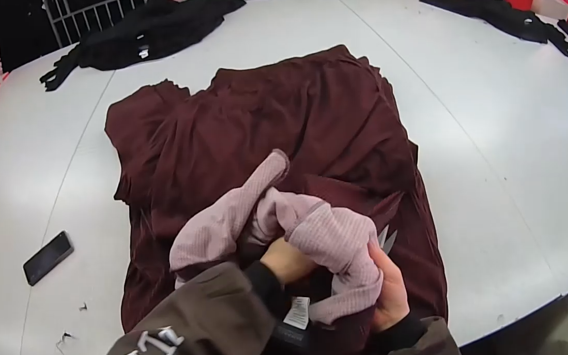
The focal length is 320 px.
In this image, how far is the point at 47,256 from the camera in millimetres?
601

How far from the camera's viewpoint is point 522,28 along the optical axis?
1.44 m

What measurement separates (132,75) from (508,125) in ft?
4.86

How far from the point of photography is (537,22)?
1.52m

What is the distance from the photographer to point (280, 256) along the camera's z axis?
392mm

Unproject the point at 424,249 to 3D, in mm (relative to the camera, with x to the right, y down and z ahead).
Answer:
(231, 117, 480)

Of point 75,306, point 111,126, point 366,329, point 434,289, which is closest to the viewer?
point 366,329

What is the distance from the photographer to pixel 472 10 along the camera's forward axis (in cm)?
150.8

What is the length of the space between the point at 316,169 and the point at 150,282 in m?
0.34

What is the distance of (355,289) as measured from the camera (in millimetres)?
325

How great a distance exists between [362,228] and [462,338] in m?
0.35

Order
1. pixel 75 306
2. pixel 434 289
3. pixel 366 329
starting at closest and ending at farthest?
pixel 366 329, pixel 434 289, pixel 75 306

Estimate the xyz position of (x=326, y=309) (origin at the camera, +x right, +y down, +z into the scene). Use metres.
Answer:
(0.049, 0.153, 0.346)

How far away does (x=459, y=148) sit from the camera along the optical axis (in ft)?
2.58

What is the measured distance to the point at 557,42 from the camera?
1.57 metres

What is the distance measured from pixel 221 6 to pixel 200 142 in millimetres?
1372

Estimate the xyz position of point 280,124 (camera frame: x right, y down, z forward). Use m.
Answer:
(-0.008, -0.109, 0.651)

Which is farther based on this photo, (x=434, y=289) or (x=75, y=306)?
(x=75, y=306)

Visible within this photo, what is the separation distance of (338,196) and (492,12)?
1.87 metres

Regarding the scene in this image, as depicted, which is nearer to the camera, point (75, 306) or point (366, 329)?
point (366, 329)

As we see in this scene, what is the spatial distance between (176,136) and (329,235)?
410 millimetres

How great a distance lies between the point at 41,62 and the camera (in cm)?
166.1
